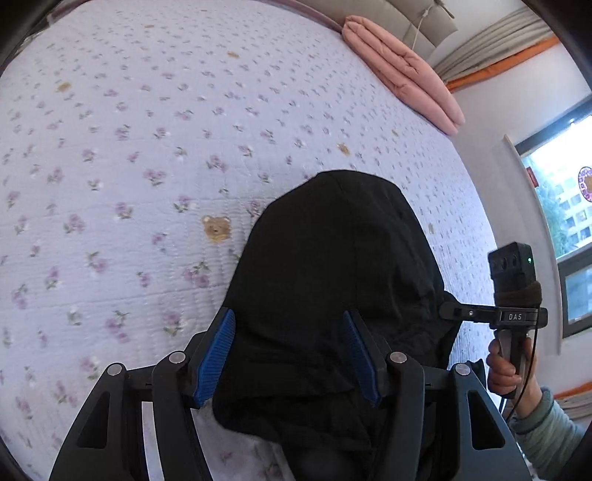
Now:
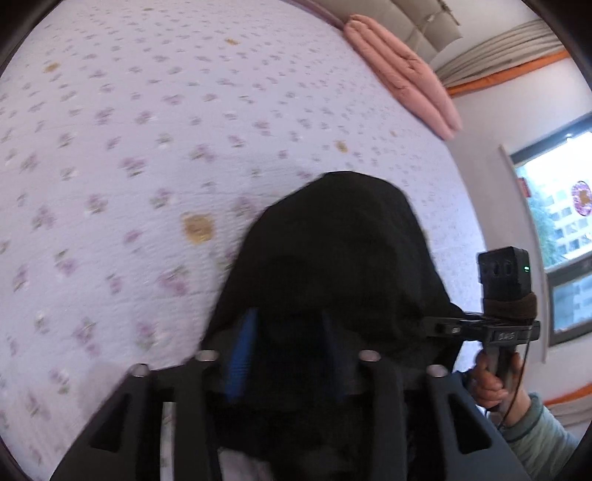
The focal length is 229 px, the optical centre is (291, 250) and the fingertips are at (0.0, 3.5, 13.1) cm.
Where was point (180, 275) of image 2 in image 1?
[201, 269]
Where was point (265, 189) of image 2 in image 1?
[274, 192]
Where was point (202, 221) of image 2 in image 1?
[220, 222]
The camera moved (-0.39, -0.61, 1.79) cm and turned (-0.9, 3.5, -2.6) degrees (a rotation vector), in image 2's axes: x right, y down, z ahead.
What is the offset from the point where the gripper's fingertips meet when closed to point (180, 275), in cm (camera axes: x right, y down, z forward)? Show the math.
Same point in image 1: (201, 269)
Lens distortion: small
Corrected for the turn = (201, 269) rotated by (0.9, -3.5, 2.6) degrees = (184, 261)
Disparity in y = 261 - 275 = -14 px
Pixels from centre = 261 - 250 = 11 px
Depth = (focal length * move down - pixels from centre * move ahead) / disparity = (229 * (-0.61) - 11 * 1.79) / (-14) = (-139.69 - 19.69) / (-14) = -159.38 / (-14) = 11.4 cm
Right of the camera ≈ -6.1 cm
Down from the camera ≈ 1.3 cm
Offset = (right, down, depth) - fingertips = (-6.1, 1.3, 11.4) - (0.0, 3.5, 13.1) = (-6.1, -2.2, -1.7) cm
Between the fingers? no
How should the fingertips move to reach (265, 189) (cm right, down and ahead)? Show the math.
Same point in image 1: (274, 192)
Lens distortion: small
Corrected for the turn = (274, 192) rotated by (0.9, -3.5, 2.6) degrees = (263, 187)
Disparity in x = 263 - 265 = -2 px, too small to triangulate
Depth by eye ≈ 16.6 cm
Right of the camera ≈ -1.9 cm
Down from the camera ≈ -4.6 cm
Offset = (right, down, depth) - fingertips = (-1.9, -4.6, 16.6) - (0.0, 3.5, 13.1) = (-1.9, -8.1, 3.5) cm
Between the fingers? no
